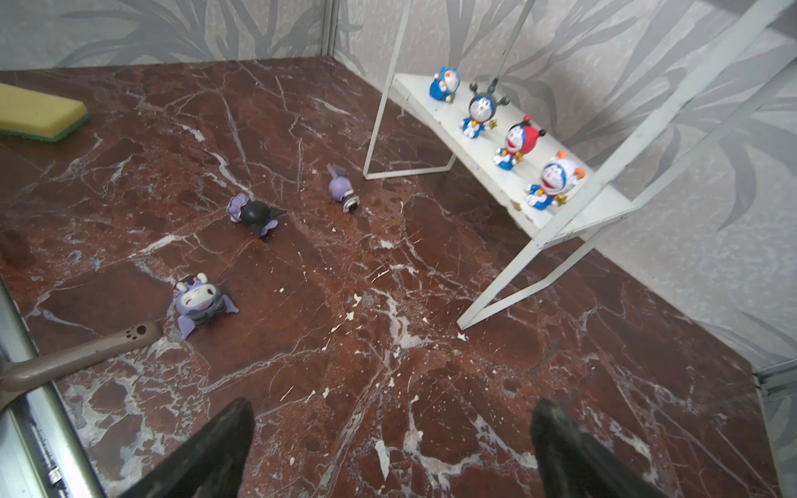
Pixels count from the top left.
### Am I to the right of the scoop handle at x=86, y=349, meaning I should slide left? Write 1 for yes and 0 for no.
1

### Going 30 centimetres along the direction the fingers point: short of the scoop handle at x=86, y=349 still? Write 1 for yes and 0 for no.
0

### On which side, left or right, of the fingers is the blue-headed figurine at x=445, y=82?
Right

### What's the forward offset of the blue-headed figurine at x=445, y=82 from the fingertips along the tool axis? A rough figure will do.
35 centimetres

### In the wrist-mounted camera's picture, how far above or below the tool's aim does the blue-headed figurine at x=445, y=82 appear? A rough figure will do.
Up by 11 centimetres

